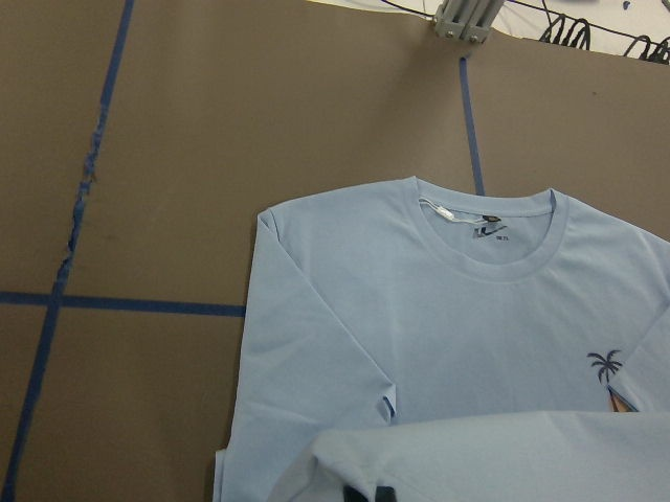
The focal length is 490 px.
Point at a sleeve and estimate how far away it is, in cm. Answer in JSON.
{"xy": [310, 381], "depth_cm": 41.5}
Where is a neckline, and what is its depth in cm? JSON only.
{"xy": [550, 201], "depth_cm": 55.0}
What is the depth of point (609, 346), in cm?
48.4
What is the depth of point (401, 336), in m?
0.45
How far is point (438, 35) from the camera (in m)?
0.62
